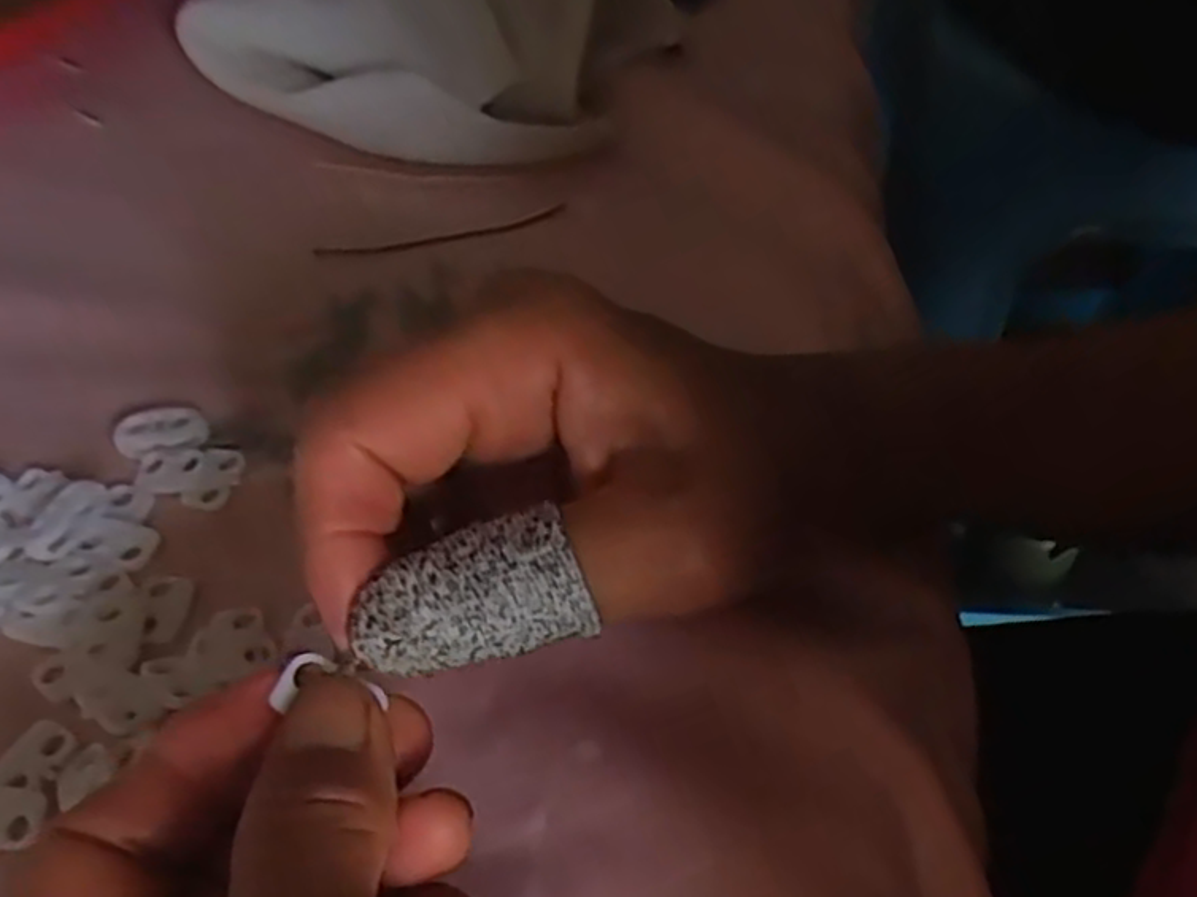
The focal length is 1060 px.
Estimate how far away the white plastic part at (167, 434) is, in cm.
27.7
